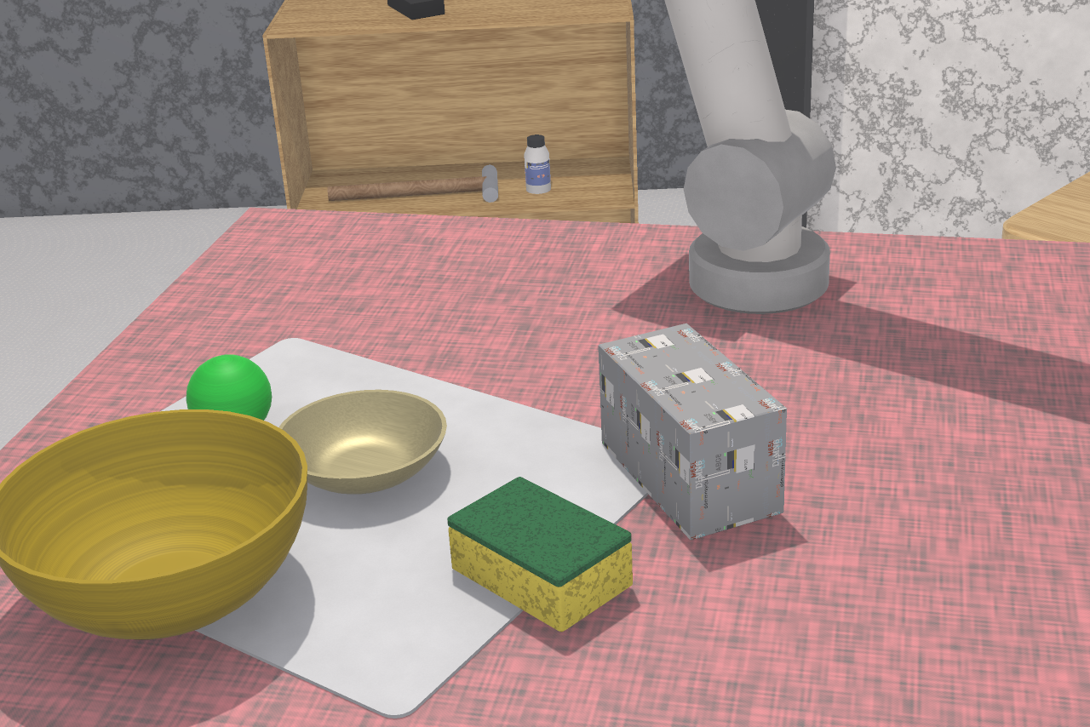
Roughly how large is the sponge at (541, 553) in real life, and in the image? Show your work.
True size ≈ 10.3 cm
Opposite edges: (458, 510), (618, 593)
Size in the image = √((618 − 458)² + (593 − 510)²) = 180 px
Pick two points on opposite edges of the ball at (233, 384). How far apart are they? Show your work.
True size ≈ 5.3 cm
Opposite edges: (189, 378), (270, 390)
Size in the image = √((270 − 189)² + (390 − 378)²) = 82 px
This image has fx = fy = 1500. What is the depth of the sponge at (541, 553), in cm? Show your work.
Distance from the camera = focal length × true size / size in the image = 1500 × 10.3 / 180 = 85.8 cm
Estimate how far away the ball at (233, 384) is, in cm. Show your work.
Distance from the camera = focal length × true size / size in the image = 1500 × 5.3 / 82 = 97.0 cm
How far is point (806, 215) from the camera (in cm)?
260.2
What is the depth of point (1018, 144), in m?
2.49
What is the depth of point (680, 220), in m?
3.25
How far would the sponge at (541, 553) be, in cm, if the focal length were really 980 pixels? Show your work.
Distance from the camera = focal length × true size / size in the image = 980 × 10.3 / 180 = 56.1 cm
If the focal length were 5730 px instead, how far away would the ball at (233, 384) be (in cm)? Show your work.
Distance from the camera = focal length × true size / size in the image = 5730 × 5.3 / 82 = 370.4 cm
